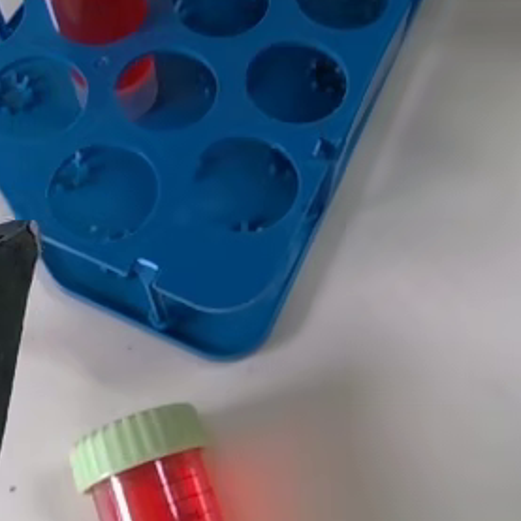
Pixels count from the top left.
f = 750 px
### Give a pixel on the green cap, and its distance along the optical axis in centimetres. If something is missing from the image, reply 'N/A'.
(140,444), 17.0cm

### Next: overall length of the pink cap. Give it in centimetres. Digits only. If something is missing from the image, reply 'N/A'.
N/A

